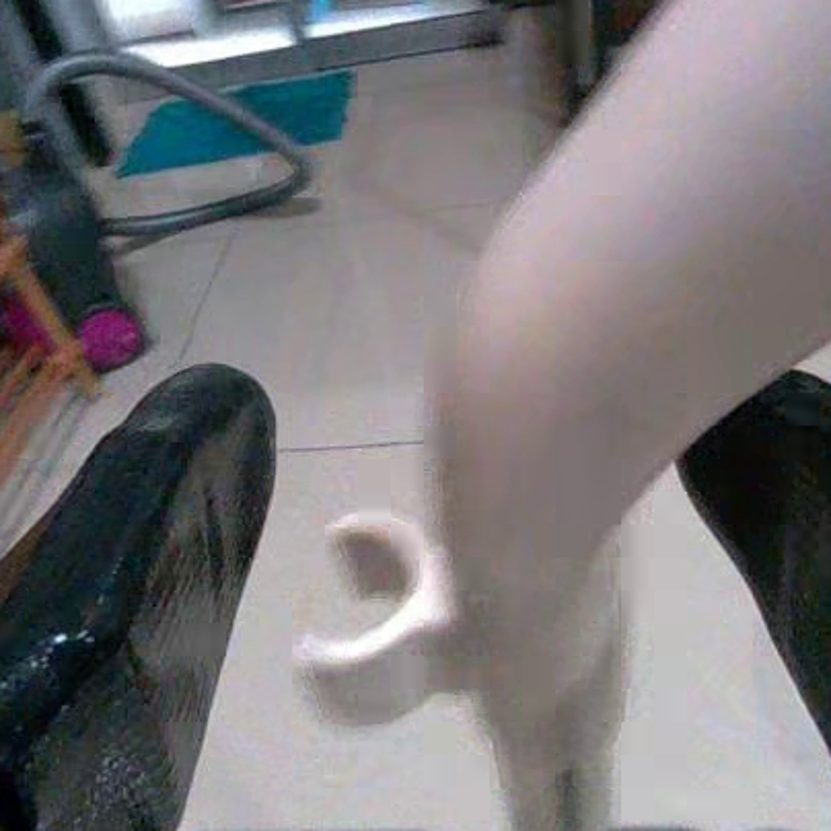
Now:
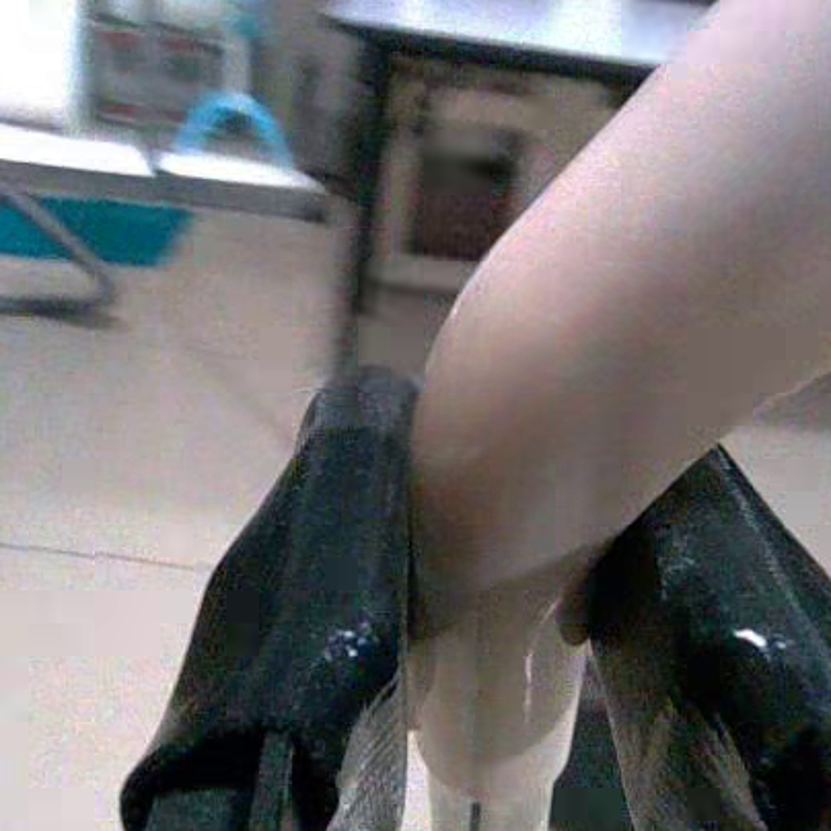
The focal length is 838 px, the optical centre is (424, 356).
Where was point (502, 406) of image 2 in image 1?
moved
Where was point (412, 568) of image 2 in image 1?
on the gripper
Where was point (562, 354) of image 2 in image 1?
moved
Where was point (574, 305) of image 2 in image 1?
moved
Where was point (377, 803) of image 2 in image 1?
on the gripper
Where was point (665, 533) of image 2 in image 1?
on the gripper
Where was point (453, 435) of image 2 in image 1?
moved
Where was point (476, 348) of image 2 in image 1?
moved
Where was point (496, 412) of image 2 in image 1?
moved
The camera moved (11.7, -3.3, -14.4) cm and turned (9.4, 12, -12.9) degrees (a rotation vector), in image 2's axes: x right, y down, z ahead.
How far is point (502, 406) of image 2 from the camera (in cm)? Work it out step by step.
Same point in image 1: it moved, so can't triangulate
Depth ≈ 6.1 cm
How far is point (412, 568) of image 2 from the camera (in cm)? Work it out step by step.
Same point in image 1: it moves with the camera, so can't triangulate
Depth ≈ 7.1 cm
